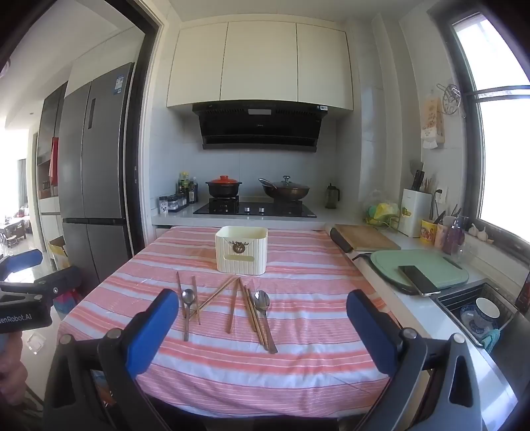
The real width of the cream utensil box at (240, 246) is roughly 16 cm.
Comparing the pink-and-white striped cloth at (321, 373) and the cream utensil box at (240, 246), the more distant object is the cream utensil box.
